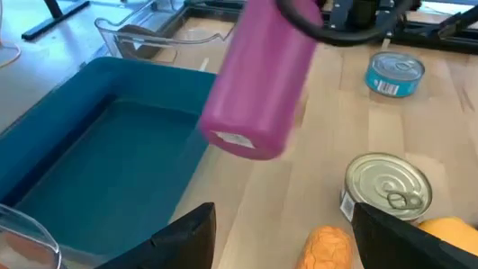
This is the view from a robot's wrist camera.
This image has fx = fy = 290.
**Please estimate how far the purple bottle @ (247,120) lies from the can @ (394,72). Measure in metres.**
0.357

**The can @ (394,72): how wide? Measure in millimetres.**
82

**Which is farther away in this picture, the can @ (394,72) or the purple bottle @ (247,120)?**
can

